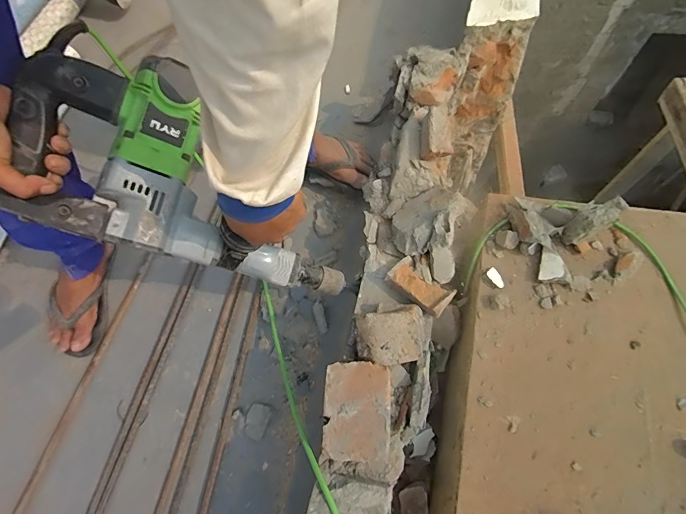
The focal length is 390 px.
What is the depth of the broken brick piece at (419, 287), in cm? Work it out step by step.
Endpoints: (393, 266), (447, 306)
True size ≈ 10.3 cm
Apparent size = √((447 − 393)² + (306 − 266)²) = 67 px
Depth = focal length × true size ÷ apparent size = 390 × 10.3 ÷ 67 = 60.0 cm
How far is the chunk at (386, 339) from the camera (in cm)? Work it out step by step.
Endpoints: (355, 335), (426, 335)
True size ≈ 10.1 cm
Apparent size = 426 − 355 = 71 px
Depth = focal length × true size ÷ apparent size = 390 × 10.1 ÷ 71 = 55.5 cm
